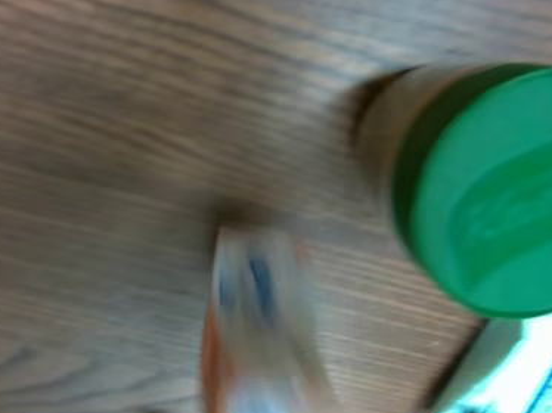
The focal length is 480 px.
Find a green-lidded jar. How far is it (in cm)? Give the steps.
Pixel: (511, 151)
Opposite edges: (511, 64), (511, 317)
Span in pixels = 317 - 64 = 253 px
Actual span: about 6.5 cm
Distance from the camera = focal length * actual span / span in pixels = 480 * 6.5 / 253 = 12.3 cm
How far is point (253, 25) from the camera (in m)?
0.175
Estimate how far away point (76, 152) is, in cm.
18.8
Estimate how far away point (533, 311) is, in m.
0.131
